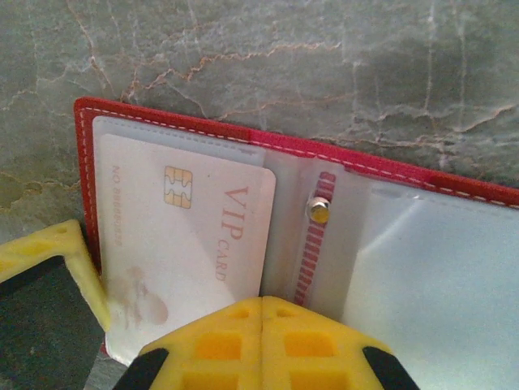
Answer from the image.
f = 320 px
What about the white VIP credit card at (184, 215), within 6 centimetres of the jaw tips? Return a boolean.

true

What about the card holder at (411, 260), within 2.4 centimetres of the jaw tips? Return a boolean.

false

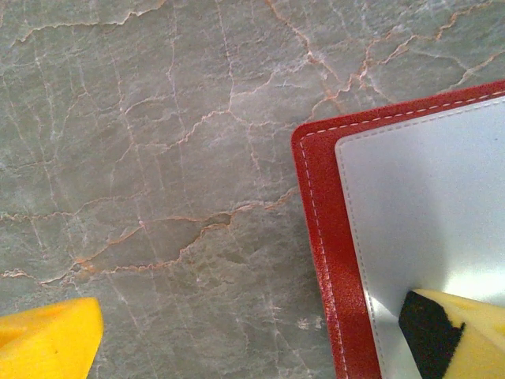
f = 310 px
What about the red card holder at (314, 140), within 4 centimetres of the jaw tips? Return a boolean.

false

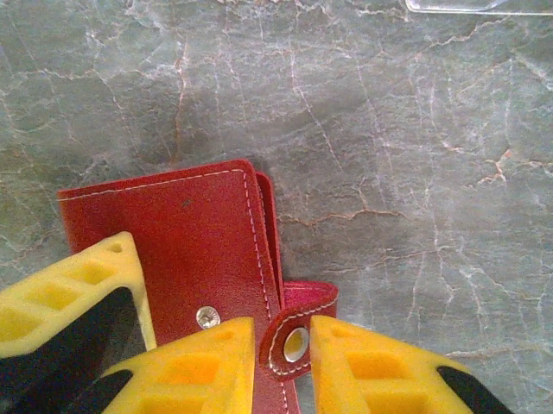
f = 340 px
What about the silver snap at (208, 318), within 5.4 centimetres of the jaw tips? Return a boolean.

true

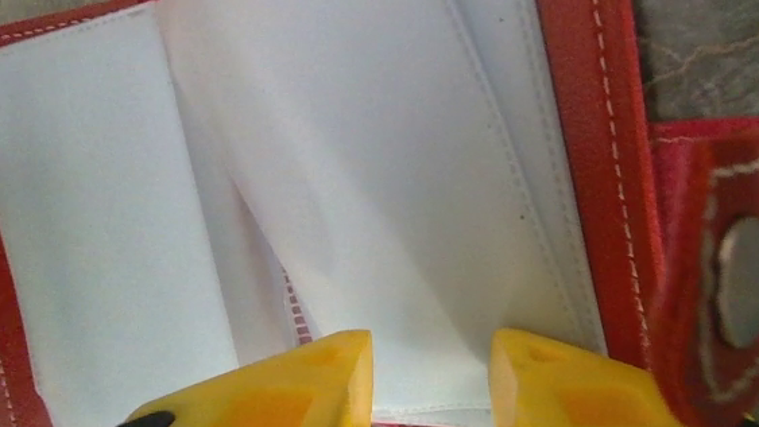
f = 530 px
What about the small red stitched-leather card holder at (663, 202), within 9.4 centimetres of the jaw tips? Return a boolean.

true

